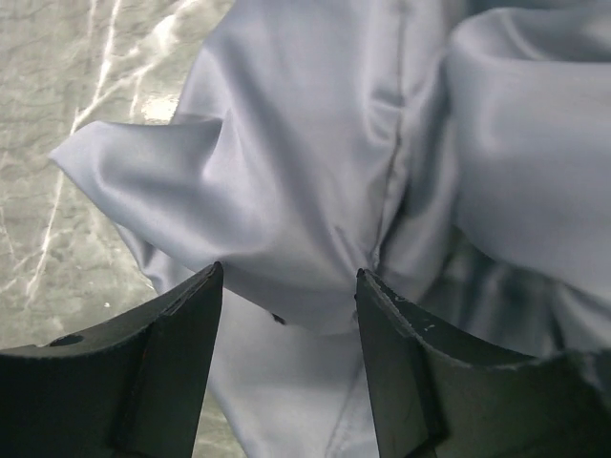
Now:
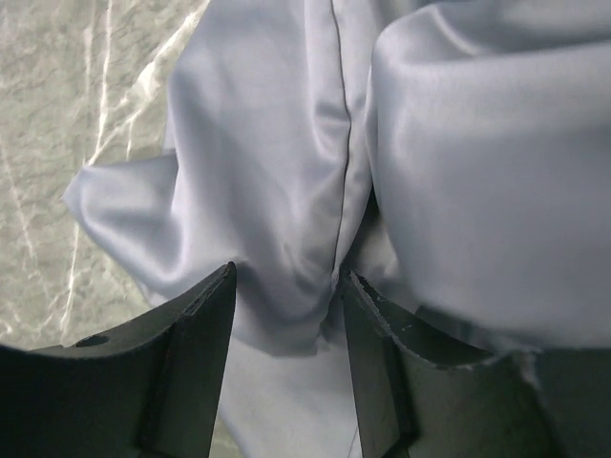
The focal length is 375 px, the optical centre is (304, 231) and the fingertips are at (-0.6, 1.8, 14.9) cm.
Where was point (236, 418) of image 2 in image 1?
[227, 391]
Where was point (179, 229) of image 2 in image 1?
[217, 201]
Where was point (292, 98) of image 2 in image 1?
[344, 83]
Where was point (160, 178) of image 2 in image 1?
[191, 145]
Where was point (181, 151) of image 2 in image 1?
[226, 121]
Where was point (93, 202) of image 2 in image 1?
[108, 163]
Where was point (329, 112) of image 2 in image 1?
[386, 96]
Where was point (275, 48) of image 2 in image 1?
[331, 31]
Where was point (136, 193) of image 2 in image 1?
[163, 158]
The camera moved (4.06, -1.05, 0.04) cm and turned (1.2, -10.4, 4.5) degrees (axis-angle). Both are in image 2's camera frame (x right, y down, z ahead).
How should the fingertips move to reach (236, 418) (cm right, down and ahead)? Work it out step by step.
Match in image 1: (227, 391)
Lens distortion: small
Without the rotation = (227, 391) rotated by (-1.2, 10.4, -4.5) degrees = (309, 400)
Disparity in x = 309 - 236 = 73 px
Pixels from centre = 309 - 304 = 5 px
Depth = (focal length × move right - pixels from centre × move ahead) / disparity = (375 × 4.06 - 5 × 0.04) / 73 = (1522.5 - 0.2) / 73 = 1522.3 / 73 = 20.9 cm
Right of the camera = (x - centre x) × depth / focal length = (236 - 304) × 20.9 / 375 = -3.8 cm
Down from the camera = (y - centre y) × depth / focal length = (418 - 231) × 20.9 / 375 = 10.4 cm
From the fingertips = (right, down, depth) - fingertips = (-3.8, 10.4, 20.9) - (-0.6, 1.8, 14.9) = (-3.2, 8.6, 6.0) cm
If I closed now, would that point be between the fingertips? no
